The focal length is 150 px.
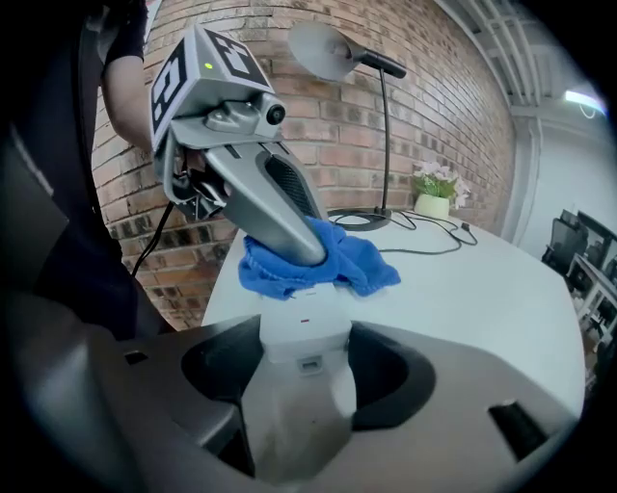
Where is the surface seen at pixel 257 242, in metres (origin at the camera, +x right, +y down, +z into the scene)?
(-0.036, -0.001, 0.102)

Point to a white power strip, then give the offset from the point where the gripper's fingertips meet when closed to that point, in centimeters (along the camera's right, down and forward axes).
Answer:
(301, 326), offset (0.3, -0.5, -3.0)

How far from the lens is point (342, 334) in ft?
0.24

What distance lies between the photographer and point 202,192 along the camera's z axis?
0.09 metres

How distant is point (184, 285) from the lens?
38.4cm

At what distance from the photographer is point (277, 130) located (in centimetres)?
10.5

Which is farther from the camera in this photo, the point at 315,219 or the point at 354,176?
the point at 354,176

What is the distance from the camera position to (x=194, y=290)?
40.1cm

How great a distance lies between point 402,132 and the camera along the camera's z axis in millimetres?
362

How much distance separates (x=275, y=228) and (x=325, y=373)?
99 mm

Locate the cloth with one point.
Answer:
[359, 266]

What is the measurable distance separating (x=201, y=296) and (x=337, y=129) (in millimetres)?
663

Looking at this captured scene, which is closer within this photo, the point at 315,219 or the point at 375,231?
the point at 315,219

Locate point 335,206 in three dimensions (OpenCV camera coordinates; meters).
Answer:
(0.084, -0.112, 0.420)

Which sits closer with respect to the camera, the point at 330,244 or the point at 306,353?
the point at 306,353

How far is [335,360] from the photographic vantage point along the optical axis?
0.303 feet

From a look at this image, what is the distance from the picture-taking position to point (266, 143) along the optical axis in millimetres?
105

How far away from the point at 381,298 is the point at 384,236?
0.17 meters

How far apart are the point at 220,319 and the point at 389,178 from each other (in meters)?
0.56
